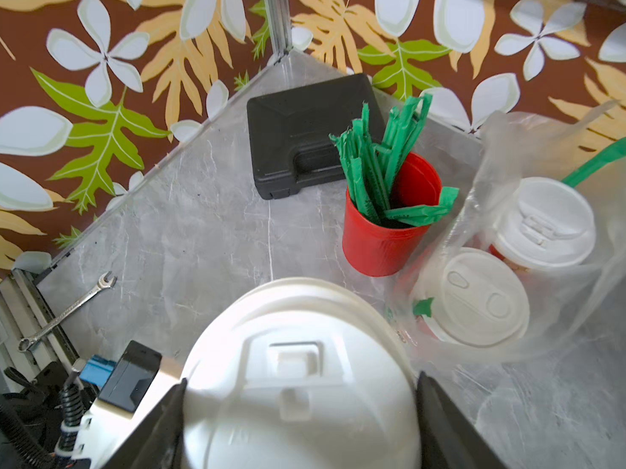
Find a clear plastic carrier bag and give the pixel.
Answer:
[621,248]

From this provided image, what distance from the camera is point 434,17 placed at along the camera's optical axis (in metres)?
0.475

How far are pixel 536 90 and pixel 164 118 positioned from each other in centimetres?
65.1

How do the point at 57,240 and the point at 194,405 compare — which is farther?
the point at 57,240

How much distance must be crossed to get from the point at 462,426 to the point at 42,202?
65.5 centimetres

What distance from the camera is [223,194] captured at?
527 millimetres

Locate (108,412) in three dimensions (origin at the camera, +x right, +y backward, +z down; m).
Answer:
(-0.130, -0.169, 0.106)

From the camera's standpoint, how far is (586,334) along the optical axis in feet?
1.350

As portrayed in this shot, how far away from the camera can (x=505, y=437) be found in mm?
368

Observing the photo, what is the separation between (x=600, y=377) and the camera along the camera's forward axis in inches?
15.41

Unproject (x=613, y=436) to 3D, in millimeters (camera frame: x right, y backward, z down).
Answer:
(348, -367, 221)

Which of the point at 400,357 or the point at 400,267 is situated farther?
the point at 400,267

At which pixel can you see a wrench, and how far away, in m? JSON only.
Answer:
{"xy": [66, 311], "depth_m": 0.443}

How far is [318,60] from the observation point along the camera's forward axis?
68.1 centimetres

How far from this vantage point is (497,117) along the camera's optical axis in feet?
0.782

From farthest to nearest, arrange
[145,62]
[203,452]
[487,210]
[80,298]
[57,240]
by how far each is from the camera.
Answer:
[57,240] → [145,62] → [80,298] → [487,210] → [203,452]

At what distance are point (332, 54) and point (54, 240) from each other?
0.689 metres

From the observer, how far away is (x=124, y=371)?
0.175 meters

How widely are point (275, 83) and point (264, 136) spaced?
0.735 ft
